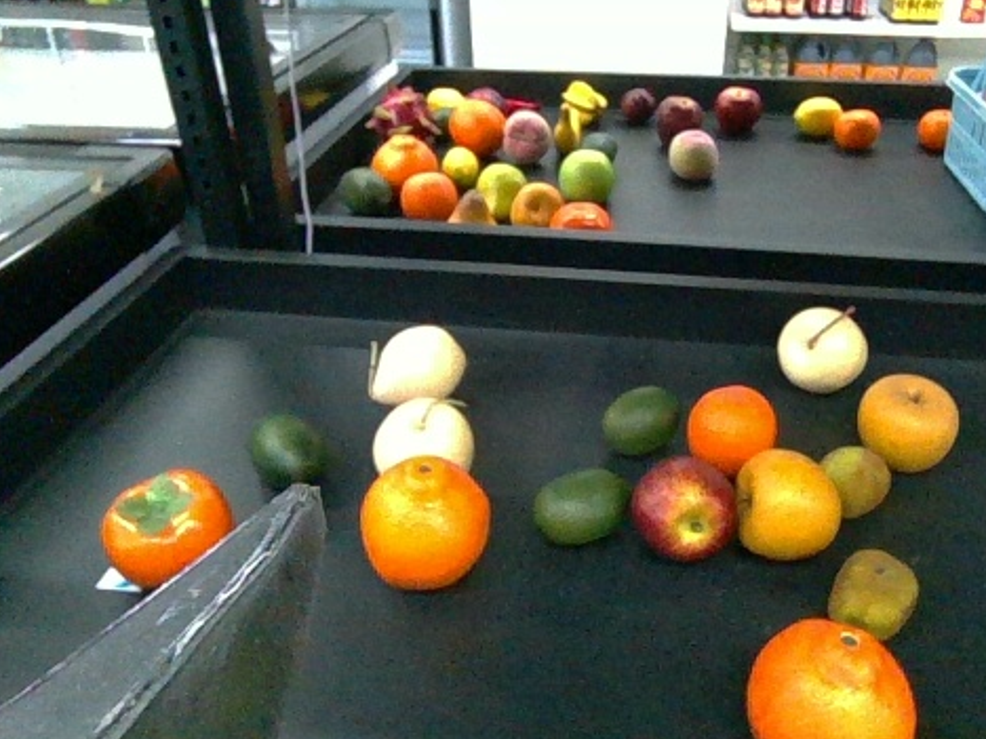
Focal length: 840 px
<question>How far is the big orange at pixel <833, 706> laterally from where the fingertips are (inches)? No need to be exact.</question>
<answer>right: 5</answer>
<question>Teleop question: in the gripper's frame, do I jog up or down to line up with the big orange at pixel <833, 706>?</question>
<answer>down</answer>
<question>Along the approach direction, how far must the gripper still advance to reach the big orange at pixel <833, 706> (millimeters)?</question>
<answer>231</answer>
